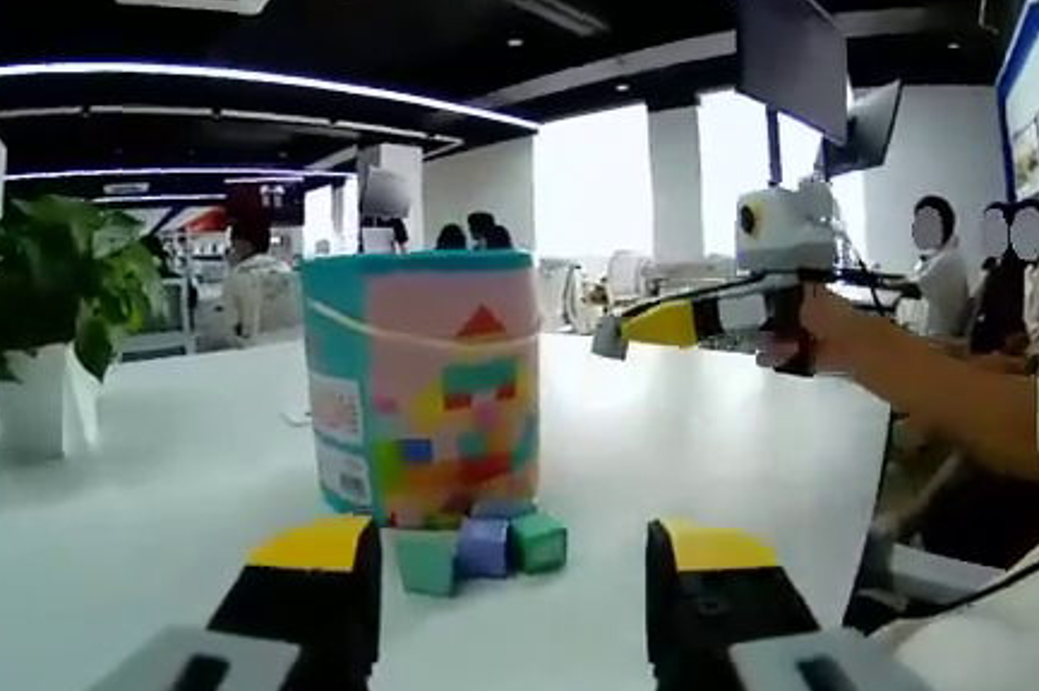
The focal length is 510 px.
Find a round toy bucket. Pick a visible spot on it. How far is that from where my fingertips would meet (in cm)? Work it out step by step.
Where the fingertips would meet: pixel (491, 500), depth: about 12.4 cm
Round toy bucket: pixel (423, 339), depth: about 32.8 cm
Ahead = object depth - fingertip depth = 32.8 - 12.4 = 20.4 cm
Right of the fingertips: about -4.9 cm
Down from the fingertips: about -2.8 cm
Distance = sqrt(ahead^2 + right^2 + down^2) = sqrt(20.4^2 + (-4.9)^2 + (-2.8)^2) = 21.2 cm
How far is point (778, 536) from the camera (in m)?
0.296
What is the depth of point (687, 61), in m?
4.047
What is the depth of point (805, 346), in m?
0.337
